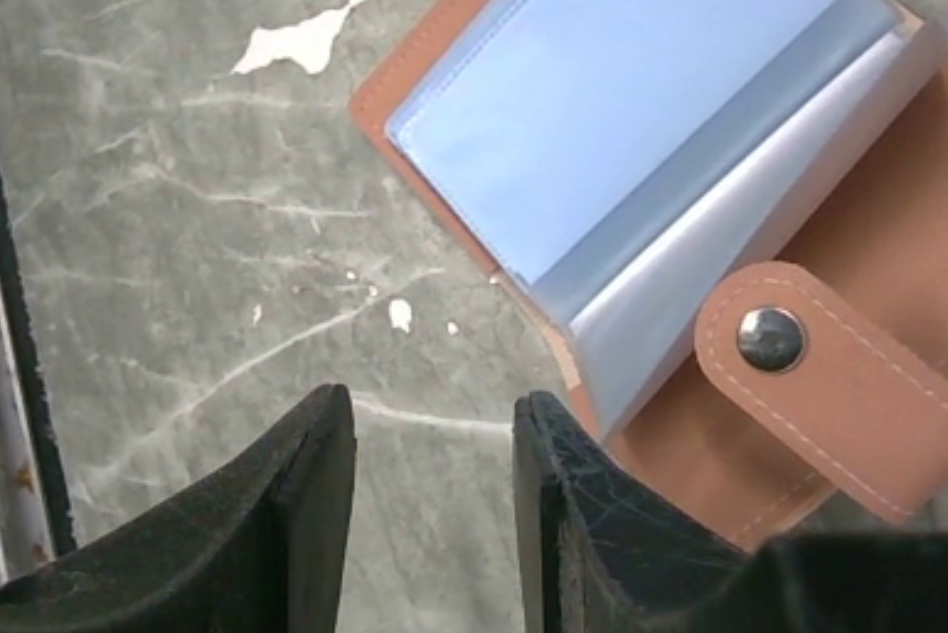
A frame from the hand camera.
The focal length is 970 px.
Compared with the jaws, is the light blue credit card on the left or the right? -> Right.
Compared with the jaws, is the round snap on the left or the right? -> Right.
how far forward along the gripper's axis is the light blue credit card relative to the finger tips
(Unit: mm) -> 88 millimetres.
